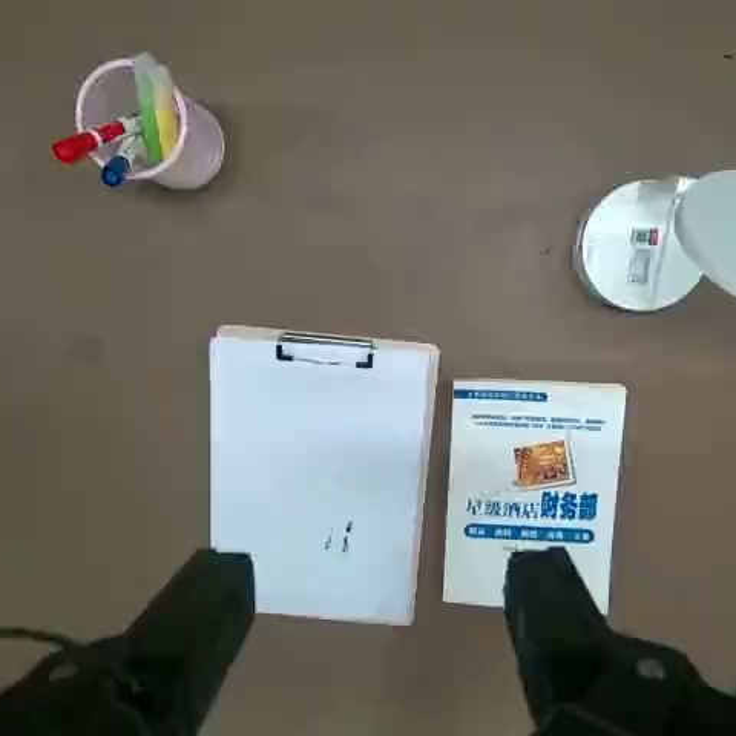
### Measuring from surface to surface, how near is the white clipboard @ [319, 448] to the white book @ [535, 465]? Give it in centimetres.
~1.8 cm.

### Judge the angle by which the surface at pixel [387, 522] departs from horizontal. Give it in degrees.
~2 degrees.

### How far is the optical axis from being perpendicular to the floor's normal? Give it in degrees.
~79 degrees.

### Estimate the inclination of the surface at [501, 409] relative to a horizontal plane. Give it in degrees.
~1 degree.

